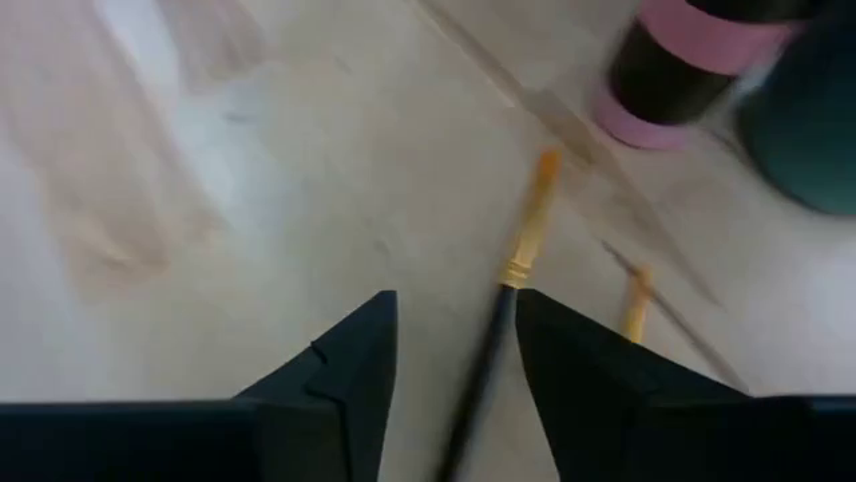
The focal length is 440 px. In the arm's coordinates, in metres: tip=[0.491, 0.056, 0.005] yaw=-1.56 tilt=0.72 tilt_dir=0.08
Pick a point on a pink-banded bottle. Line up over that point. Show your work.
Pink-banded bottle: pixel (684, 74)
Where the gripper would land: (466, 319)
Error right in the image ≈ 0.055 m
Error up in the image ≈ 0.055 m
Image right, in the arm's axes = (cos(yaw), sin(yaw)) = (cos(-1.56), sin(-1.56)) = (0.011, -1.000)
Image up, in the arm's axes = (-sin(yaw), cos(yaw)) = (1.000, 0.011)
Move = error right * image right + error up * image up = 0.055 * (0.011, -1.000) + 0.055 * (1.000, 0.011) = (0.056, -0.054) m
Target = tip + move = (0.491, 0.056) + (0.056, -0.054) = (0.547, 0.002) m
Length of the move = sqrt(0.056^2 + (-0.054)^2) = 0.078 m
Already lined up (within 0.02 m)? 0.078 >= 0.02, so no
